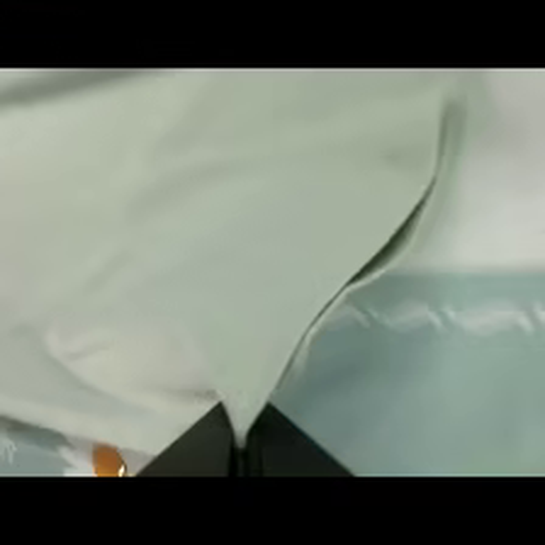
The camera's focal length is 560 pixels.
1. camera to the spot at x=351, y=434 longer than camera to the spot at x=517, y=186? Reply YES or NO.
YES
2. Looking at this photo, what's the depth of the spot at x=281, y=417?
about 17.3 cm
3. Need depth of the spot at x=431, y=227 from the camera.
about 23.7 cm
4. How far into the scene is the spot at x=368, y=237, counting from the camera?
about 25.4 cm
